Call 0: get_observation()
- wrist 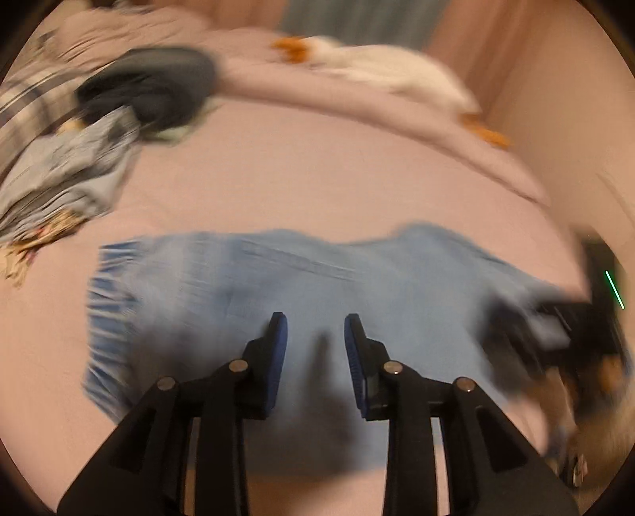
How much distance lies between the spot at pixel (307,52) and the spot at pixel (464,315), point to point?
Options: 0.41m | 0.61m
0.61m
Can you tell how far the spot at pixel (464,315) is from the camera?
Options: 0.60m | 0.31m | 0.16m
0.16m
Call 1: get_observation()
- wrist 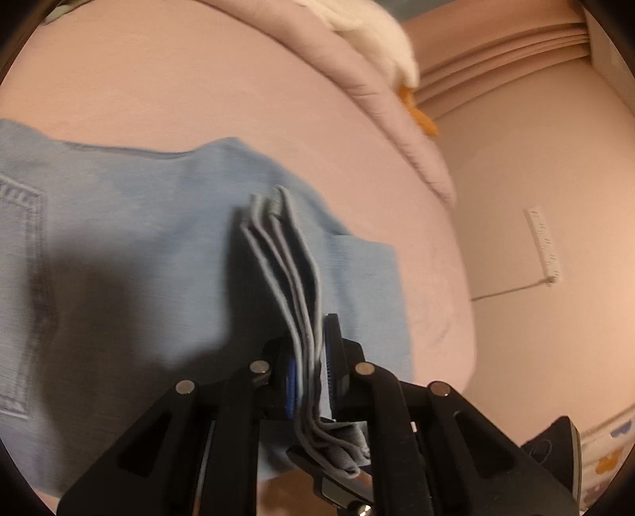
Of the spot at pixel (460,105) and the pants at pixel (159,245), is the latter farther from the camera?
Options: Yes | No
No
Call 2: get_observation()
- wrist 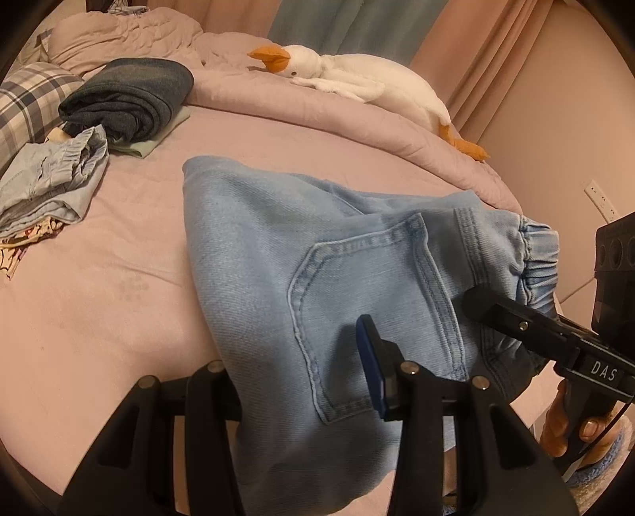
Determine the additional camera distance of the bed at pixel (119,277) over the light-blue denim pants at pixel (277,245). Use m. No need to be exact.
0.03m
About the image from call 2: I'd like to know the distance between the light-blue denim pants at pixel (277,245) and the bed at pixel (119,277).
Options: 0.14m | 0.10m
0.14m
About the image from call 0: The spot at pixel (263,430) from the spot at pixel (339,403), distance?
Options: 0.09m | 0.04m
0.04m
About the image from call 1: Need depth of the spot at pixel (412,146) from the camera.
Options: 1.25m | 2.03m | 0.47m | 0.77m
0.47m
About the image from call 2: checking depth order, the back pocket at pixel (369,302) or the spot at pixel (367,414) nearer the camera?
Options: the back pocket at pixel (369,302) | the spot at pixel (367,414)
the spot at pixel (367,414)
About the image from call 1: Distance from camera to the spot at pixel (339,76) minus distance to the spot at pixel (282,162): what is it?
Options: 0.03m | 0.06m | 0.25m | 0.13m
0.13m
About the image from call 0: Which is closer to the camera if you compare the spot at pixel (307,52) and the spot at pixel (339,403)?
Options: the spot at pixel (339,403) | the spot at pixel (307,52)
the spot at pixel (339,403)
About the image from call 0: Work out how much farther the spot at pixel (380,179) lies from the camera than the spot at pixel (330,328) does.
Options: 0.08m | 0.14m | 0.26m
0.14m
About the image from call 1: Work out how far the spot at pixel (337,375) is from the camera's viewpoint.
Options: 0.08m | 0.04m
0.08m
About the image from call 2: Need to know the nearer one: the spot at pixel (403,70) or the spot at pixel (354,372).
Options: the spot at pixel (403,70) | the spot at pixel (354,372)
the spot at pixel (354,372)
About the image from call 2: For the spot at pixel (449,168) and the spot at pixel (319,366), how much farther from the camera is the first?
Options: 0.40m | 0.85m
0.40m
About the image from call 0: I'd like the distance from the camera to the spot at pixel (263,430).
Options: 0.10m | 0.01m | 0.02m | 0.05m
0.10m
